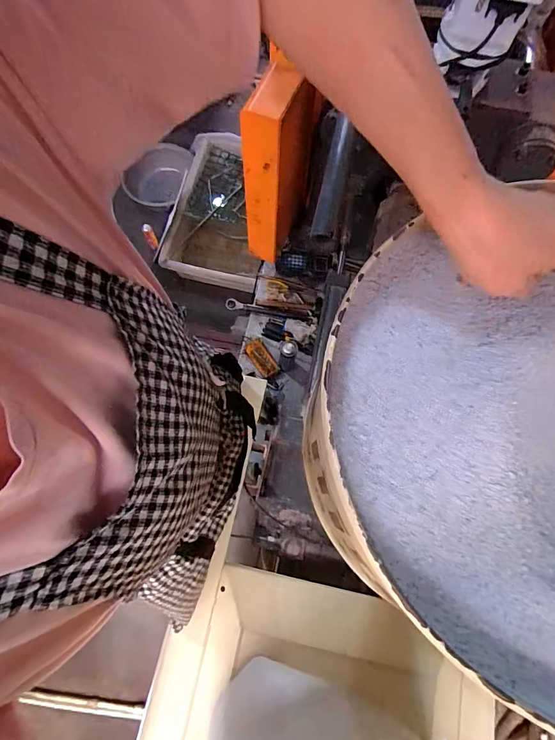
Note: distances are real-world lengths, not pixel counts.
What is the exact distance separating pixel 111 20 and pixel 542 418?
364mm

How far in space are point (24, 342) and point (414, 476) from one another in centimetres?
26.6

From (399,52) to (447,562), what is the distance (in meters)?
0.327

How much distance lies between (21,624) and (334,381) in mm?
263

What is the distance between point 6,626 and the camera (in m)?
0.200

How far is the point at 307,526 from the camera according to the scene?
0.886 meters

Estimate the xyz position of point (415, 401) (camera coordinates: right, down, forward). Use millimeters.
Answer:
(110, 25, 296)

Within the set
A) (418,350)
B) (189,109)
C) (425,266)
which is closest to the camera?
(189,109)

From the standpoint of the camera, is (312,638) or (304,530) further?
(304,530)

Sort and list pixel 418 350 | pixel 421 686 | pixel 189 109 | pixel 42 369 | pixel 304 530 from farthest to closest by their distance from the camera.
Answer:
pixel 304 530 > pixel 421 686 > pixel 418 350 > pixel 189 109 > pixel 42 369

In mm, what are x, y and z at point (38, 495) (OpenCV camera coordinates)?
(-128, 67, 199)

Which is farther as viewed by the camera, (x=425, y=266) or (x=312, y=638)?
(x=312, y=638)

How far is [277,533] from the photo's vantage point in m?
0.890

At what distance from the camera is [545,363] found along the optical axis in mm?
277

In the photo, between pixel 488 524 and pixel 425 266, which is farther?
pixel 425 266

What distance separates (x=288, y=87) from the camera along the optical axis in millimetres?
962

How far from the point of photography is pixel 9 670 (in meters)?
0.202

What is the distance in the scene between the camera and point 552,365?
279 mm

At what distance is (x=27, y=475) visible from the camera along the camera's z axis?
0.569 ft

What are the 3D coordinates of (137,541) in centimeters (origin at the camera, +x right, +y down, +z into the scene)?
(-10.3, 12.6, 27.3)

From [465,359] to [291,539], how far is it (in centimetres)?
68.8

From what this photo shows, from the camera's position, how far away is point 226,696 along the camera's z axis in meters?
0.631

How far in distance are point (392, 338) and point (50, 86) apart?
0.279m
